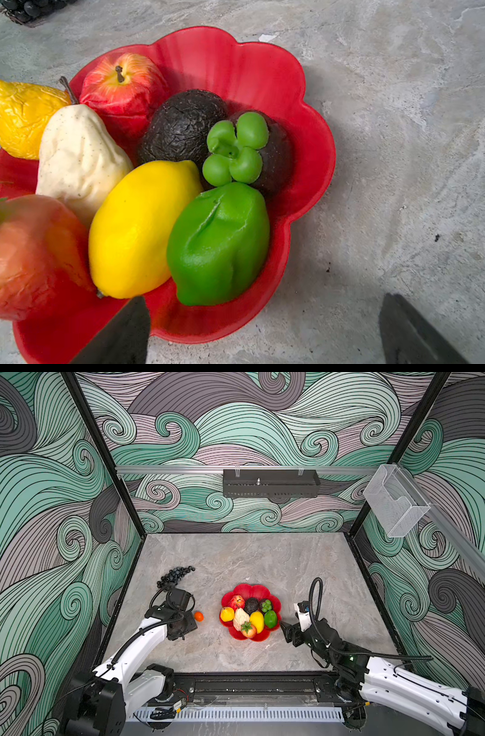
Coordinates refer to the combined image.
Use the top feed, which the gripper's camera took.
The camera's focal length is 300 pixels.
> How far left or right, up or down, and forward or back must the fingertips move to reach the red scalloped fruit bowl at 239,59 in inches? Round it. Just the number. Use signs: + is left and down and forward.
[1, -1, 8]
